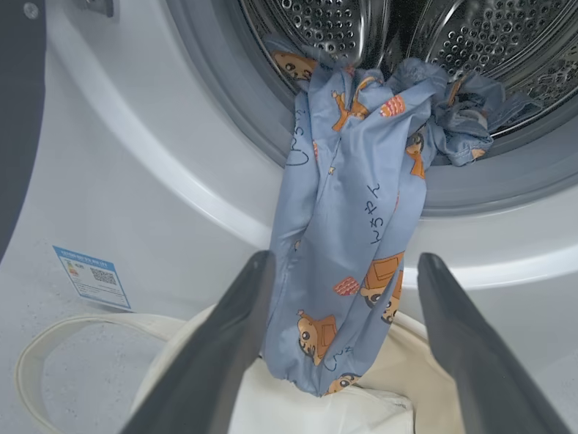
> depth from camera for the blue sticker at [93, 274]
Use centimeters. A rough figure will do.
47 cm
> depth from camera for the drum at [516, 38]
Use centimeters. A rough figure will do.
47 cm
> depth from camera for the surface at [403, 347]
Use centimeters. A rough figure will do.
37 cm
> depth from camera for the surface at [154, 295]
Use centimeters. A rough figure will do.
47 cm
> depth from camera for the surface at [119, 304]
Use centimeters. A rough figure will do.
52 cm
> depth from camera for the surface at [18, 41]
Use centimeters. A rough figure will do.
20 cm
> depth from camera for the surface at [25, 314]
Use centimeters. A rough figure will do.
53 cm
